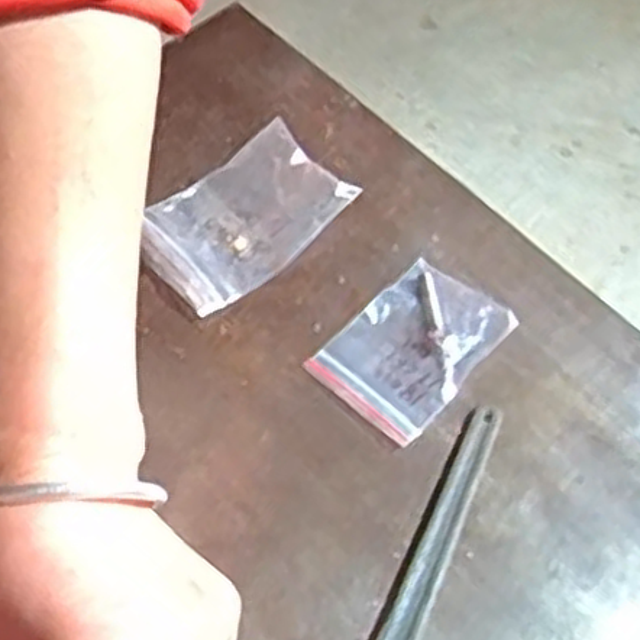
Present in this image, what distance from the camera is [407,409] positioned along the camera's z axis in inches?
16.19

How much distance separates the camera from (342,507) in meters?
0.390

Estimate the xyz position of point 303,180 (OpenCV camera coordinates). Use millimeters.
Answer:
(-8, -68, 468)

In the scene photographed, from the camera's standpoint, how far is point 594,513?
38.8 centimetres

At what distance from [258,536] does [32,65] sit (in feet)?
0.664

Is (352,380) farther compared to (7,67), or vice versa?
(352,380)

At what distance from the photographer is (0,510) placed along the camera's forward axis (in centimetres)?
29.7

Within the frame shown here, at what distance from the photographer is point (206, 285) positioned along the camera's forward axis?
0.442m

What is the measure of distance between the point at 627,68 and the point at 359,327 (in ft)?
4.278

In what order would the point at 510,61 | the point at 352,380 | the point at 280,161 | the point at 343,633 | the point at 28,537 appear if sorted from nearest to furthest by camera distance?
the point at 28,537, the point at 343,633, the point at 352,380, the point at 280,161, the point at 510,61

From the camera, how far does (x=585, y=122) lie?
1532 mm

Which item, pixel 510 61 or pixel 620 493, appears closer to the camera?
pixel 620 493

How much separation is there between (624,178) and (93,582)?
4.389 feet

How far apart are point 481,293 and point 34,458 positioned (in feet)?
0.737

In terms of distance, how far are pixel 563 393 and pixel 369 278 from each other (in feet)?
0.345

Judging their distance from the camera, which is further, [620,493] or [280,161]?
[280,161]

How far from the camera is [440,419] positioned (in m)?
0.416

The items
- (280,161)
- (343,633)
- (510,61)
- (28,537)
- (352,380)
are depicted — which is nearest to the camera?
(28,537)

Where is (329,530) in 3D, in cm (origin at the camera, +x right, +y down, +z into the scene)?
(0.4, 8.7, 38.5)

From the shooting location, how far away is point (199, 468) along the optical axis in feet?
1.333

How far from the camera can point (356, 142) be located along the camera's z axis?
0.503 meters

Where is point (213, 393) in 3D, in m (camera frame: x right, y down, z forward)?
(-0.048, 0.033, 0.423)

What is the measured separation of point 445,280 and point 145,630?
229mm
